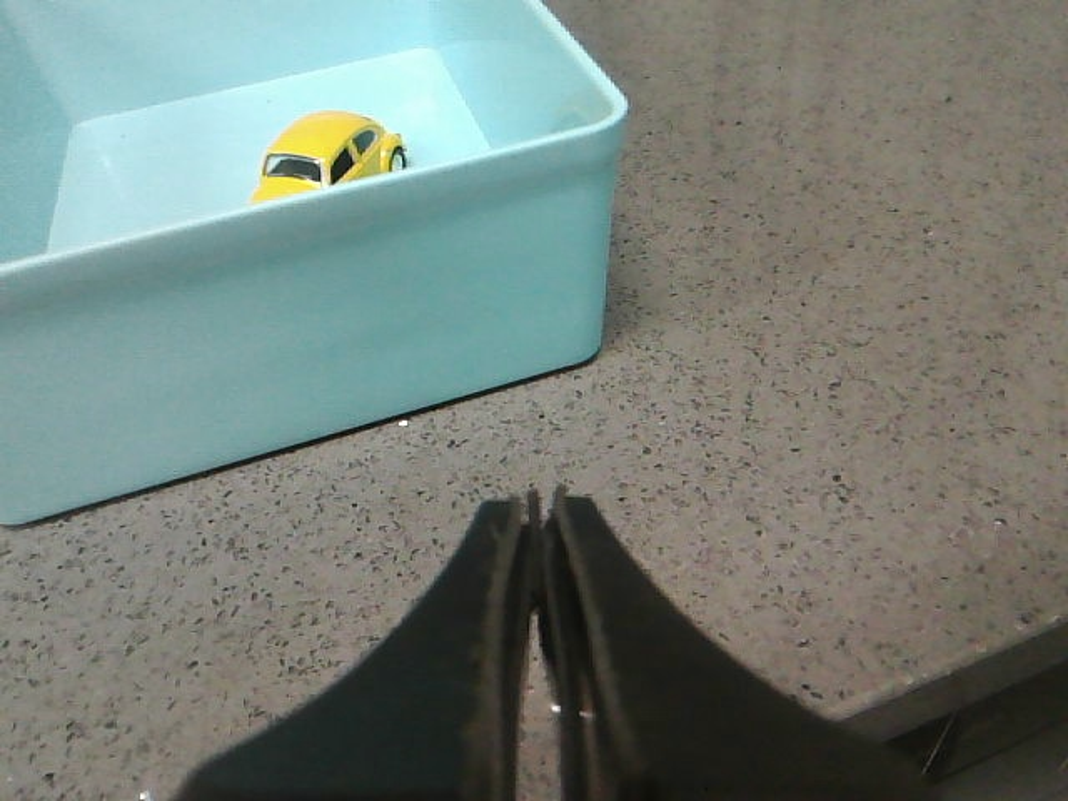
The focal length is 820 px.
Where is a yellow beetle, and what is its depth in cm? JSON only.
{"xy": [327, 149], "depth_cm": 35.9}
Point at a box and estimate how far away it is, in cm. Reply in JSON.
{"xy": [191, 329], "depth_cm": 24.0}
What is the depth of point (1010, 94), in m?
0.420
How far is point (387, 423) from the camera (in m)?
0.298
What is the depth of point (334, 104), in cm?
47.2
